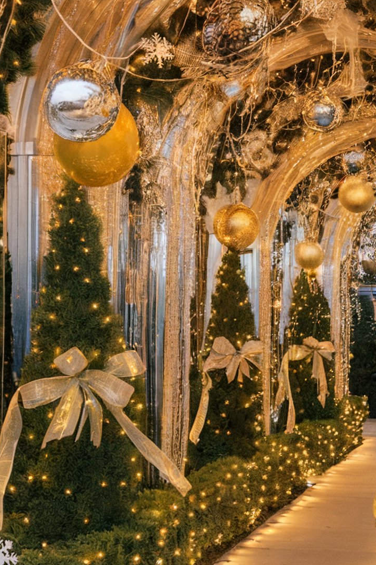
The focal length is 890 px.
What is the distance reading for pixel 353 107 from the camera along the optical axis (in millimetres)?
9115

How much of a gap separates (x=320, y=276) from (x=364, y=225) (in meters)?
2.50

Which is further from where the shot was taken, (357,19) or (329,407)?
(329,407)

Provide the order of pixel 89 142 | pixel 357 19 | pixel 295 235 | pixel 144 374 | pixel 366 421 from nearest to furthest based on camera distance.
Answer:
pixel 89 142
pixel 144 374
pixel 357 19
pixel 295 235
pixel 366 421

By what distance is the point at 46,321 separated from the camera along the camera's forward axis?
4.57 meters

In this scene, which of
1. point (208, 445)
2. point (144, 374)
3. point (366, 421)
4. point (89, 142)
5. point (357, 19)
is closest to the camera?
point (89, 142)

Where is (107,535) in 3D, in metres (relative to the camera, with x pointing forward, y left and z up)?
(4.51, 0.40, -1.28)

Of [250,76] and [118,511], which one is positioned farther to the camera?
[250,76]

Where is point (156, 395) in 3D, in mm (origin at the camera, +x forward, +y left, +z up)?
(6597, 235, -831)

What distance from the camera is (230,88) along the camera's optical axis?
6.63 meters

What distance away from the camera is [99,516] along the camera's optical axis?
4.65 metres

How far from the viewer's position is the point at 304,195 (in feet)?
40.7

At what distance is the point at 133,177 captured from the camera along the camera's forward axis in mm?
6421

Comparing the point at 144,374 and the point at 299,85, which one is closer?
the point at 144,374

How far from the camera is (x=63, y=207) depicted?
4.62 meters

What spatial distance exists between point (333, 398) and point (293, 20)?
7479 millimetres

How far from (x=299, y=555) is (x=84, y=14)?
4.19 m

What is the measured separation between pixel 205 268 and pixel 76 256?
366cm

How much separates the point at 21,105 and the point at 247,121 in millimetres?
3216

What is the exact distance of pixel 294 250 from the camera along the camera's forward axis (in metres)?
12.0

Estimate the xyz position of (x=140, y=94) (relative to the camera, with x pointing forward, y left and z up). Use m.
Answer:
(5.72, 0.30, 1.19)

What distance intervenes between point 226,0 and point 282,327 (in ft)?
24.4

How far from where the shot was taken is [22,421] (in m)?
4.51
